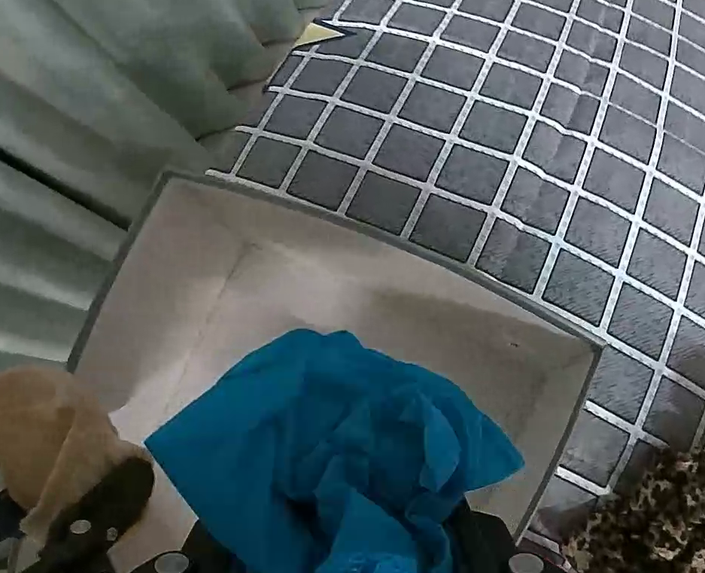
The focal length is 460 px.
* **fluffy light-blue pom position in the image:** No fluffy light-blue pom visible
* **camera-to-tan cloth distance:** 5.1 in
* **leopard-print fabric (x, y):** [652, 526]
* **the crumpled bright blue cloth near [344, 466] distance to camera:** 3.4 in
